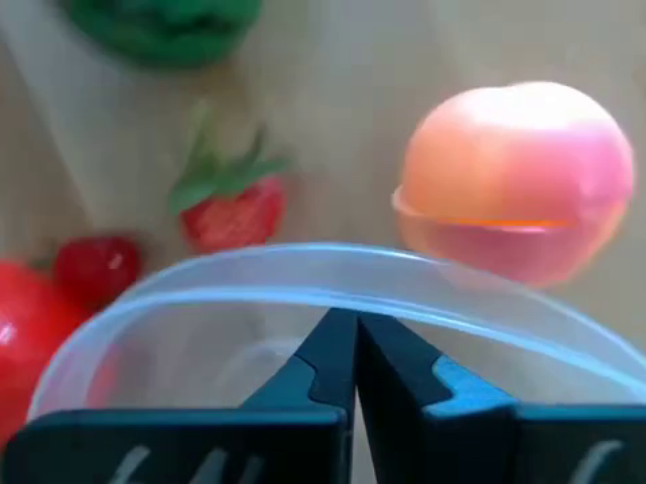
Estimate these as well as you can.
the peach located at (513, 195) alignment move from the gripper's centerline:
Right by 3.7 centimeters; up by 2.9 centimeters
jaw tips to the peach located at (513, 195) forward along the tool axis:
0.9 centimeters
